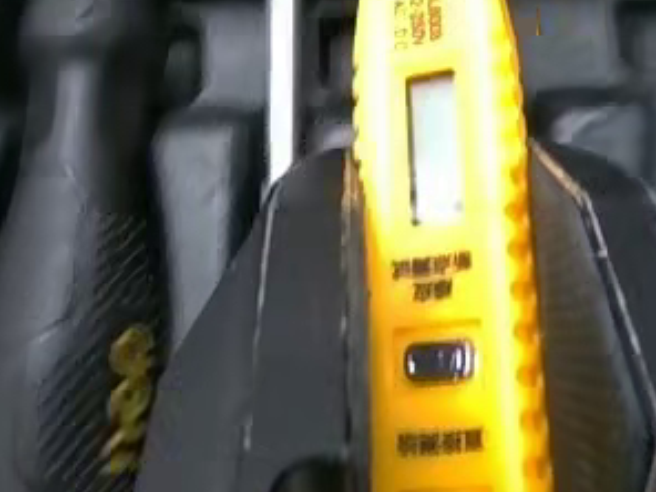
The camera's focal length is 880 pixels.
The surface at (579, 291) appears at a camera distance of 73 mm.
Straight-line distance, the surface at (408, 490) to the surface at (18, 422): 48 mm.
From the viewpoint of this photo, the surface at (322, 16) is 130 mm away.
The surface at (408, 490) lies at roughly 87 mm from the camera.
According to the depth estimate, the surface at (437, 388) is 88 mm from the camera.
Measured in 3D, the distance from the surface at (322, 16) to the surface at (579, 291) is 72 mm.
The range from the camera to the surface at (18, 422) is 108 mm.
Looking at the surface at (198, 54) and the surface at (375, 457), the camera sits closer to the surface at (375, 457).
